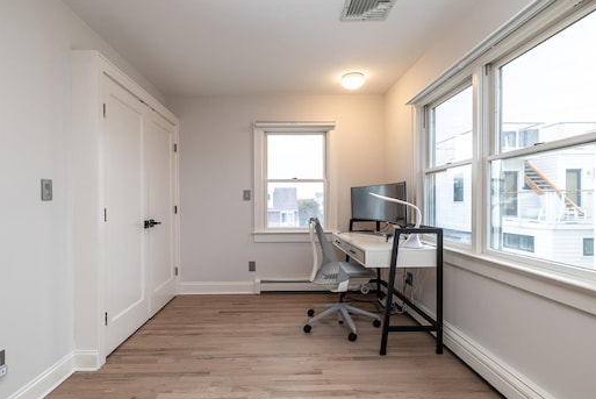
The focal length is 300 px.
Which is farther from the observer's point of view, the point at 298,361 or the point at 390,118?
the point at 390,118

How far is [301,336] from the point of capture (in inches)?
95.3

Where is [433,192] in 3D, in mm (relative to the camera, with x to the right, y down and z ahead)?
(1246, -55, 2885)

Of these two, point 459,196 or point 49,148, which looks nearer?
point 49,148

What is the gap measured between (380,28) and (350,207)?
77.1 inches

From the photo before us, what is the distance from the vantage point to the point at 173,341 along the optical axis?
2.30 meters

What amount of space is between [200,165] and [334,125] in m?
1.70

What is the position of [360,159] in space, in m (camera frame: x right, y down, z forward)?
(0.75, -0.47, 3.76)

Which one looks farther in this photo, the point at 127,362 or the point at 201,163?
the point at 201,163

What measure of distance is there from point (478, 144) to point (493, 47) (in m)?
0.58

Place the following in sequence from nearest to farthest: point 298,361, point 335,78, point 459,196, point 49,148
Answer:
point 49,148 < point 298,361 < point 459,196 < point 335,78

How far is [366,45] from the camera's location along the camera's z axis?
8.61ft

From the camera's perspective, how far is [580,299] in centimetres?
135

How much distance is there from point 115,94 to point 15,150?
0.95 metres

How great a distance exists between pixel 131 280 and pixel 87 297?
56 centimetres

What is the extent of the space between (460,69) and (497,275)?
56.4 inches

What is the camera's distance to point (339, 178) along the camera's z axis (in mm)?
3744

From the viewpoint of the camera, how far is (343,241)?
9.60ft

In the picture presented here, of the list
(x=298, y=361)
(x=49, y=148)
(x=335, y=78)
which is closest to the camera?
(x=49, y=148)

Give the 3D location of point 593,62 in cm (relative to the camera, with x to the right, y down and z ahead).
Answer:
(129, -60, 145)

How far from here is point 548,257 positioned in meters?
1.63

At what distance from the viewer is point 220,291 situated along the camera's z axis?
358 centimetres

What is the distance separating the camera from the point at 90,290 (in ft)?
6.17
